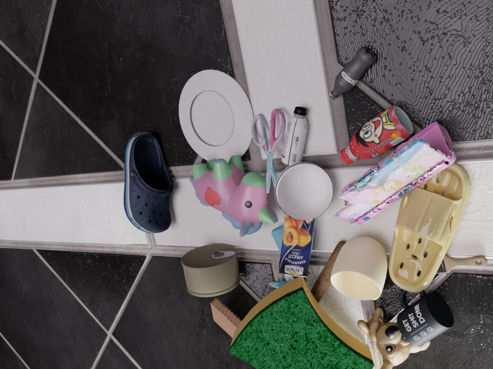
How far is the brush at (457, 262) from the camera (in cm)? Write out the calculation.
Edge pixels: (437, 269), (487, 260)
Real span across the view ~ 9.2 cm
Span in pixels = sqrt((487 - 437)**2 + (269 - 260)**2) = 51 px
Focal length ~ 480 px
Depth = focal length * real span / span in pixels = 480 * 9.2 / 51 = 86.6 cm
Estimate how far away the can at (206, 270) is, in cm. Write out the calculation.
Edge pixels: (183, 270), (239, 270)
Real span across the view ~ 12.9 cm
Span in pixels = 239 - 183 = 56 px
Depth = focal length * real span / span in pixels = 480 * 12.9 / 56 = 110.6 cm
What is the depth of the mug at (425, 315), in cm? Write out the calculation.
Edge pixels: (396, 319), (453, 319)
Real span across the view ~ 10.8 cm
Span in pixels = 453 - 396 = 57 px
Depth = focal length * real span / span in pixels = 480 * 10.8 / 57 = 90.9 cm
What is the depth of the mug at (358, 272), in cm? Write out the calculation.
Edge pixels: (359, 236), (359, 300)
Real span across the view ~ 12.3 cm
Span in pixels = 300 - 236 = 64 px
Depth = focal length * real span / span in pixels = 480 * 12.3 / 64 = 92.2 cm
